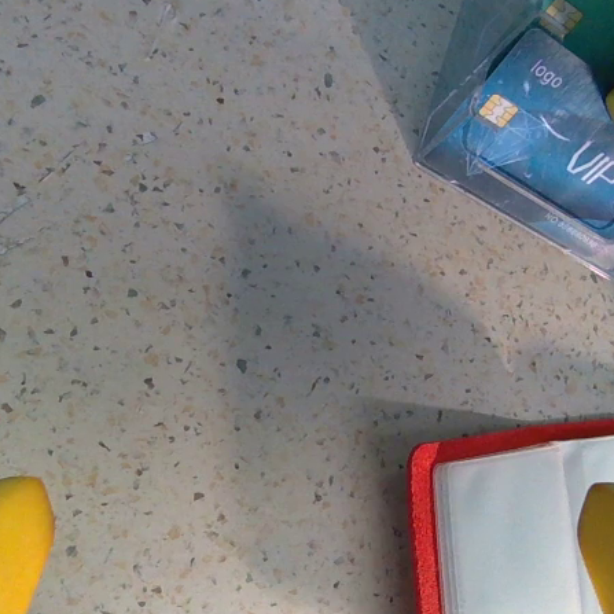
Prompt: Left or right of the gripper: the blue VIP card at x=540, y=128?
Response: My answer: right.

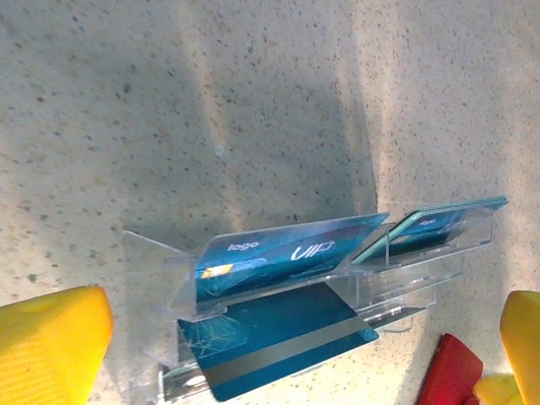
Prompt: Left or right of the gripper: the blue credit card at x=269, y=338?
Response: My answer: left.

